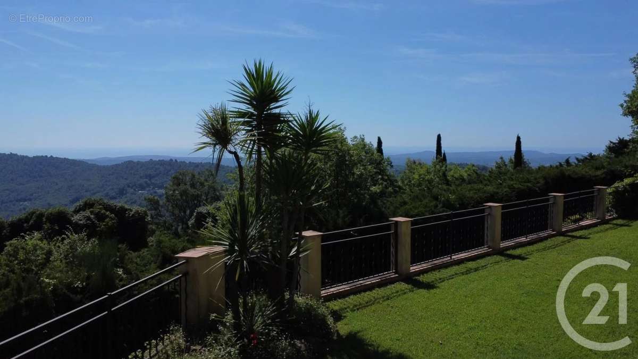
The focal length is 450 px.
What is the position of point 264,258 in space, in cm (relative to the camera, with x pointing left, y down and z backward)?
(69, 100, -563)

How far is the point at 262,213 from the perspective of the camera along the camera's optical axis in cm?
537

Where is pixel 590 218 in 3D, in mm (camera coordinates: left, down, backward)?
(-8799, 1275, -14430)

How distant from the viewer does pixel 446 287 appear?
304 inches

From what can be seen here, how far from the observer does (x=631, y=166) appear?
712 inches

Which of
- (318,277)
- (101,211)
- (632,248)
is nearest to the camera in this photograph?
(318,277)

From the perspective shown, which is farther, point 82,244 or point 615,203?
point 615,203

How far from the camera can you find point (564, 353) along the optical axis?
4961mm

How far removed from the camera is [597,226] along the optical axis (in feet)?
44.8

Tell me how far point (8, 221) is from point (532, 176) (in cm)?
1989

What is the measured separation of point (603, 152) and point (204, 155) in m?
29.5

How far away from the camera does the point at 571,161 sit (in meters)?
26.9

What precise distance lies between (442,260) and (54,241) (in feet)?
26.5

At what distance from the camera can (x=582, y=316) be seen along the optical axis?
19.7 ft

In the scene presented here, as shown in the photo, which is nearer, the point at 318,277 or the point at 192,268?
the point at 192,268

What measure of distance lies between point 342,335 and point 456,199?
7.64m

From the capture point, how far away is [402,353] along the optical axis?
5.09 meters

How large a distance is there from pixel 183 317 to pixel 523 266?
22.3 ft

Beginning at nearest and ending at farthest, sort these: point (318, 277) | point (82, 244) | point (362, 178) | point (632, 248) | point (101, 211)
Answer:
point (318, 277) → point (82, 244) → point (632, 248) → point (362, 178) → point (101, 211)

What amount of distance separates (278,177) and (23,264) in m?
5.05

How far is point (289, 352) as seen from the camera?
4.87 metres

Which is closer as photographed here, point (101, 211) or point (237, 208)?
point (237, 208)

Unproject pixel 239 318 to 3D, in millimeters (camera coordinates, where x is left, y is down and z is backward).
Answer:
(922, 1610, -5164)
